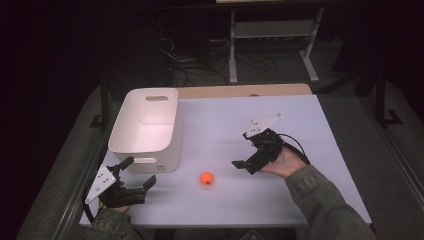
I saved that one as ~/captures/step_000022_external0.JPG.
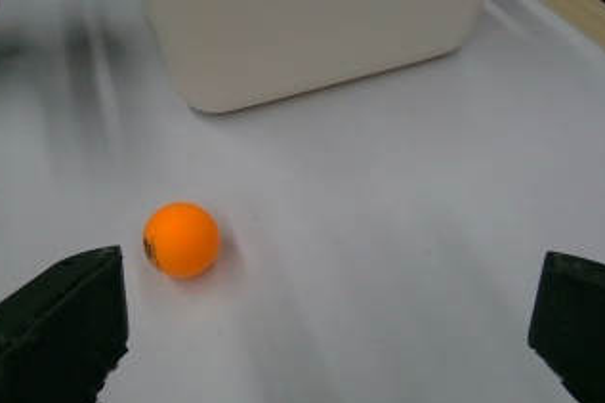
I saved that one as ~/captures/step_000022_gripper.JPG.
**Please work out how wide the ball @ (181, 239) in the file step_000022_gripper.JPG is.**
Looks like 4 cm.

